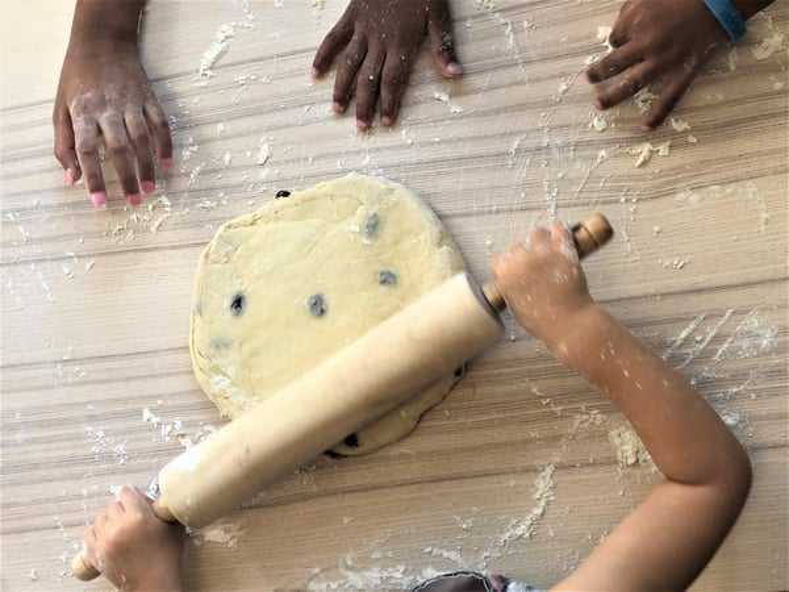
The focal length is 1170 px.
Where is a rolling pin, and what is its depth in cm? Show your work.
Location: (335, 396)
Edges: (71, 566), (608, 222)
Span in the image = sqrt((608 - 71)^2 + (566 - 222)^2) = 638 px
Real span: about 42.0 cm
Distance = focal length * real span / span in the image = 1170 * 42.0 / 638 = 77.0 cm
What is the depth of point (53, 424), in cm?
91.7
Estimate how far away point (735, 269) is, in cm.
85.1
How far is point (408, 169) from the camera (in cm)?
91.2
